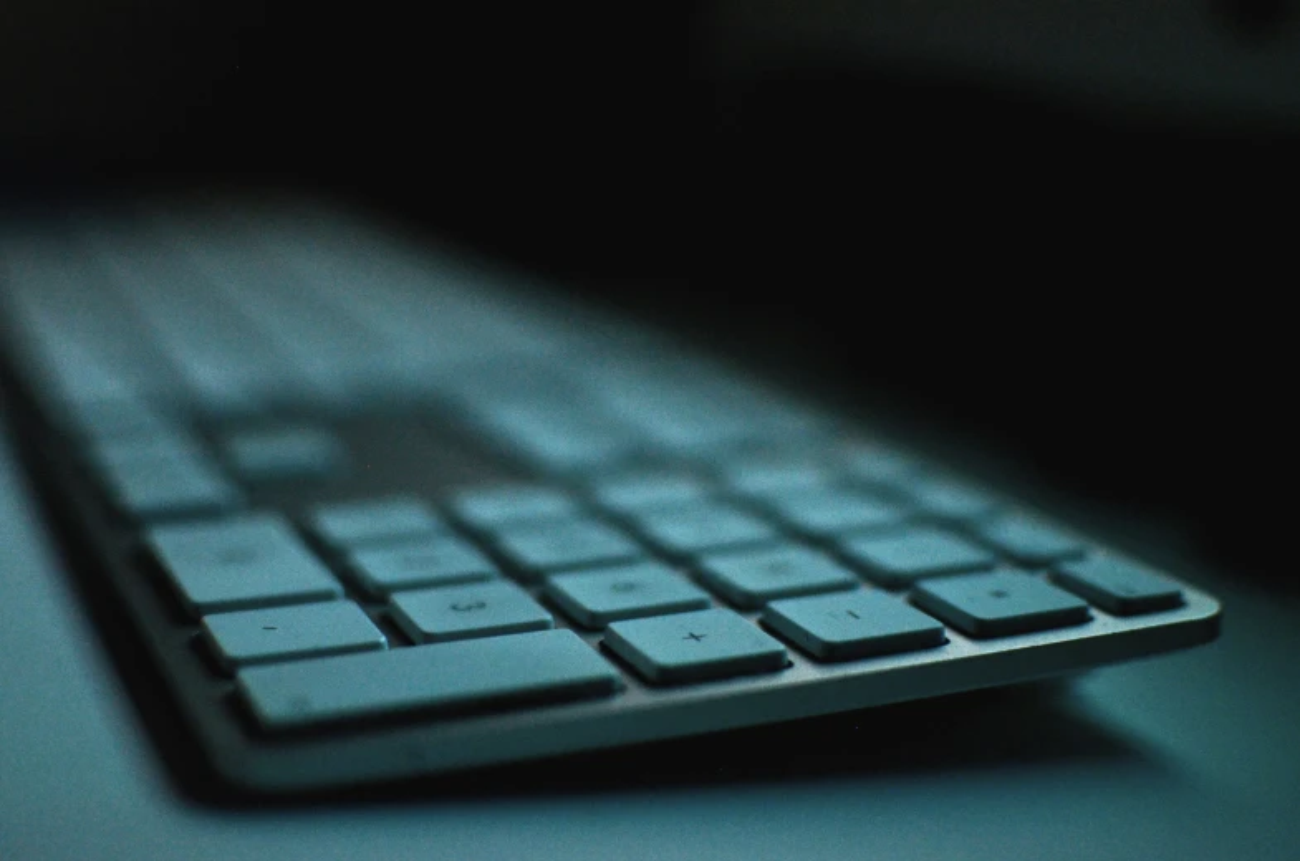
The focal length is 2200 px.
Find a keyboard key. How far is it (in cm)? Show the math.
Location: (429, 678)
Edge pixels: (244, 697), (608, 664)
Size in the image = √((608 - 244)² + (697 - 664)²) = 365 px
Actual size ≈ 3.3 cm
Distance = focal length · actual size / size in the image = 2200 · 3.3 / 365 = 19.9 cm
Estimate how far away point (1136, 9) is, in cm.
29.1
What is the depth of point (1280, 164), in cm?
27.1
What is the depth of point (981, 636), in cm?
21.4
